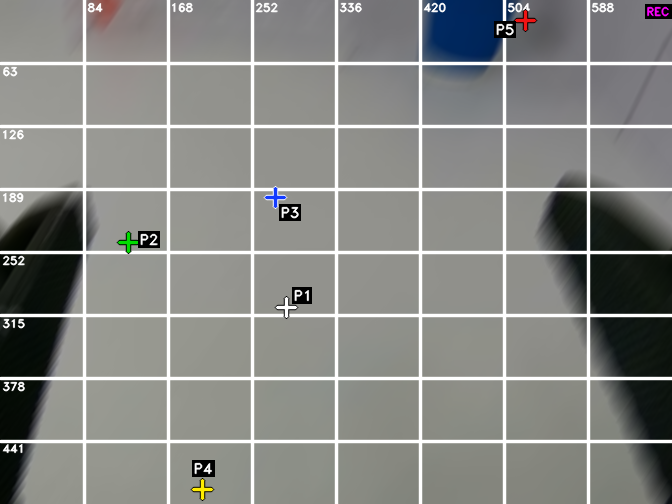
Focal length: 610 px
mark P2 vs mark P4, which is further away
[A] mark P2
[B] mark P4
A
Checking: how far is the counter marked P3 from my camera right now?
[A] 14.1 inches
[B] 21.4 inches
A
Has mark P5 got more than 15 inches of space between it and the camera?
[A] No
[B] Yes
B
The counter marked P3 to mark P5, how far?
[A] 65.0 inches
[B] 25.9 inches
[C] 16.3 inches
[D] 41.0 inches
C
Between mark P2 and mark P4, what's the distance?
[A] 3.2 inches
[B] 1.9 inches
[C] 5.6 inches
C
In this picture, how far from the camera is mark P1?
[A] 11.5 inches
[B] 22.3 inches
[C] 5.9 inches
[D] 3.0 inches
A
